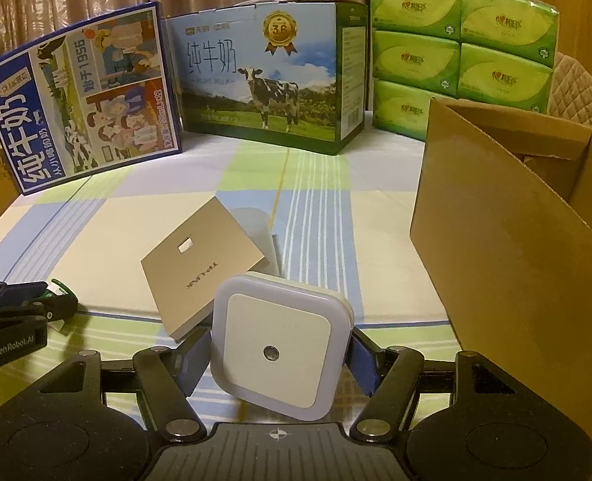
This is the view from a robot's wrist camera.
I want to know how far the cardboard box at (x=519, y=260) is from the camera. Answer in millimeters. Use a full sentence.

Measured from the camera, the cardboard box at (x=519, y=260) is 128 mm away.

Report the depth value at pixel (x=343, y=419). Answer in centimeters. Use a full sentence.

The distance between the lens and pixel (x=343, y=419) is 15.7 cm.

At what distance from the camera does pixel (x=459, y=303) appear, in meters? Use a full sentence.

The camera is separated from pixel (x=459, y=303) by 0.194 m.

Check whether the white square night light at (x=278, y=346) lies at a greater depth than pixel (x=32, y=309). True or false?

false

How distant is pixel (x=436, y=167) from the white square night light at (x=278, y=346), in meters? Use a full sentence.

The Euclidean distance from the white square night light at (x=278, y=346) to pixel (x=436, y=167) measures 0.168 m.

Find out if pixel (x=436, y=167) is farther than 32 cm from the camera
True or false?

false

